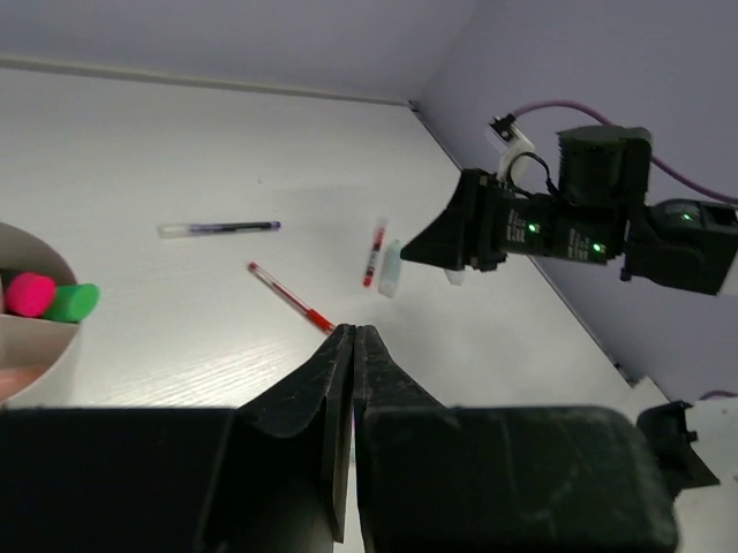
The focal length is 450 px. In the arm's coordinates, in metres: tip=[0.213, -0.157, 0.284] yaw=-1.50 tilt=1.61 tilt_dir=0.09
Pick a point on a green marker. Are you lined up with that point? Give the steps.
Green marker: pixel (75, 300)
Where the gripper would land if lowered vertically: (189, 524)
Error right in the image ≈ -0.115 m
Error up in the image ≈ 0.088 m
Image right, in the arm's axes = (cos(yaw), sin(yaw)) = (cos(-1.50), sin(-1.50)) = (0.071, -0.997)
Image up, in the arm's axes = (-sin(yaw), cos(yaw)) = (0.997, 0.071)
Move = error right × image right + error up × image up = -0.115 × (0.071, -0.997) + 0.088 × (0.997, 0.071) = (0.080, 0.121) m
Target = tip + move = (0.213, -0.157) + (0.080, 0.121) = (0.293, -0.036) m
Distance to move = √(0.080² + 0.121²) = 0.145 m
Lined up (within 0.02 m)? 0.145 ≥ 0.02, so no
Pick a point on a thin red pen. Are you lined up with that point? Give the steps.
Thin red pen: pixel (255, 270)
Where the gripper would land if lowered vertically: (189, 524)
Error right in the image ≈ 0.003 m
Error up in the image ≈ 0.256 m
Image right, in the arm's axes = (cos(yaw), sin(yaw)) = (cos(-1.50), sin(-1.50)) = (0.071, -0.997)
Image up, in the arm's axes = (-sin(yaw), cos(yaw)) = (0.997, 0.071)
Move = error right × image right + error up × image up = 0.003 × (0.071, -0.997) + 0.256 × (0.997, 0.071) = (0.255, 0.015) m
Target = tip + move = (0.213, -0.157) + (0.255, 0.015) = (0.468, -0.142) m
Distance to move = √(0.255² + 0.015²) = 0.255 m
Lined up (within 0.02 m)? 0.255 ≥ 0.02, so no
